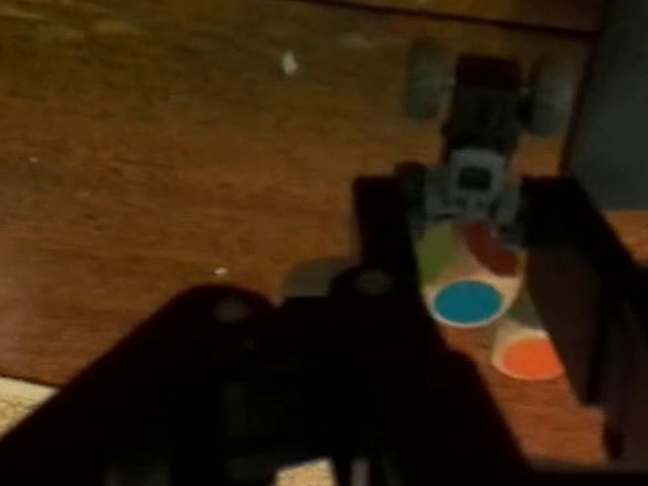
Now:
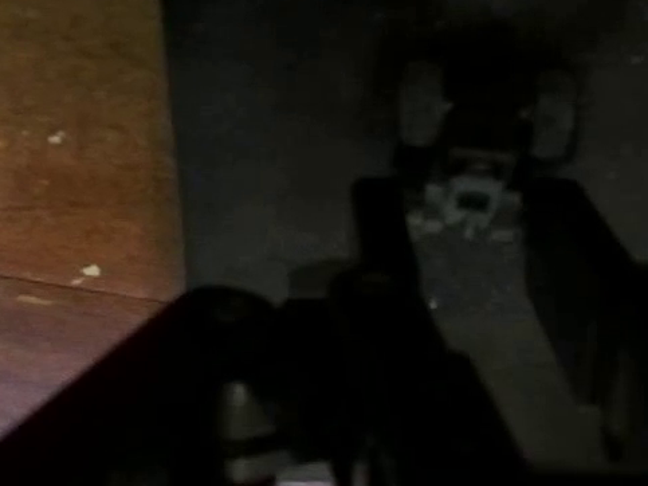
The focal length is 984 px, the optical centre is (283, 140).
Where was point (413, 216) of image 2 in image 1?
moved
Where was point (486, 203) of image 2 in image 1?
moved
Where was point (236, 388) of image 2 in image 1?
on the gripper
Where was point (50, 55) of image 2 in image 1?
out of view
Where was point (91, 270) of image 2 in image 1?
out of view
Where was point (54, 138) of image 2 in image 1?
out of view
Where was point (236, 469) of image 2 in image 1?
on the gripper
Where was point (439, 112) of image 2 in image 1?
moved
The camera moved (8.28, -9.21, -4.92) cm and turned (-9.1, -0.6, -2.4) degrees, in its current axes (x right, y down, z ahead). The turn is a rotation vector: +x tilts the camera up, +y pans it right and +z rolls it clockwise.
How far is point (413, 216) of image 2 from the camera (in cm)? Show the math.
Match in image 1: it moved, so can't triangulate
Depth by eye ≈ 17.1 cm
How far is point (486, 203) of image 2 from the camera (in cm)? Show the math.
Match in image 1: it moved, so can't triangulate
Depth by eye ≈ 16.6 cm
